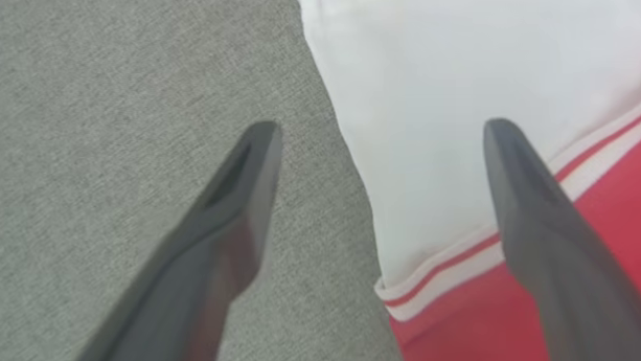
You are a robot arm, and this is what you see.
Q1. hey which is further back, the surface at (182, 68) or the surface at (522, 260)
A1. The surface at (182, 68).

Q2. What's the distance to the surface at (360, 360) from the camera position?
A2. 20.5 cm.

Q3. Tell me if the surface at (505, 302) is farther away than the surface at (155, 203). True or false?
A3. False.

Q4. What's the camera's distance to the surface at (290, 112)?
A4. 21.6 cm.

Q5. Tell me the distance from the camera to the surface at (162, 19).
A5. 23.7 cm.

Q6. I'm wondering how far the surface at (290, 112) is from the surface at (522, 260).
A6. 14.9 cm.

